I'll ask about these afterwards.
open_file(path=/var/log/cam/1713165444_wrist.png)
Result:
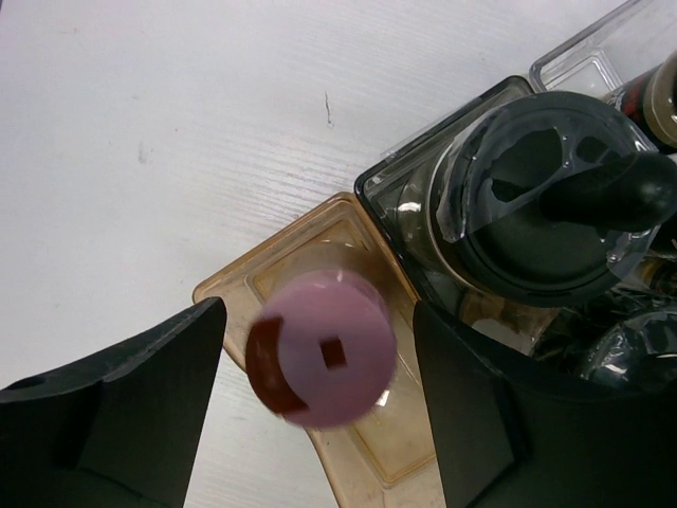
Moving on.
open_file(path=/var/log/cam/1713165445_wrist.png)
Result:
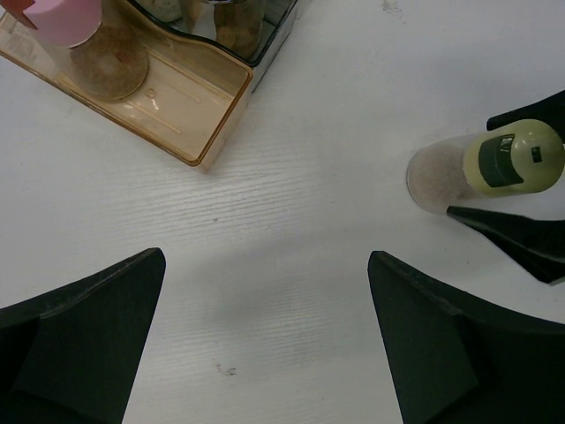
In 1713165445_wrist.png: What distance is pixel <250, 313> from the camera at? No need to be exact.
roughly 29 centimetres
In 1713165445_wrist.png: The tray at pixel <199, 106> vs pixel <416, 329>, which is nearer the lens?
pixel <416, 329>
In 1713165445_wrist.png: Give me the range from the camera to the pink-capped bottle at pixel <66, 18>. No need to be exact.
roughly 19 centimetres
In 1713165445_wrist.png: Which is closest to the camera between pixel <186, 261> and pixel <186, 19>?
pixel <186, 19>
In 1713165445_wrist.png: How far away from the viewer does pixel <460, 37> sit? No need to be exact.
roughly 32 centimetres
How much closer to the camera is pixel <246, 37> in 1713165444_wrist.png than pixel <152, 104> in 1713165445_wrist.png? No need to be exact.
7 centimetres
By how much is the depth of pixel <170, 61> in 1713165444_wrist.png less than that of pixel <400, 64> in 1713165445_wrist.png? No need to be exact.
8 centimetres
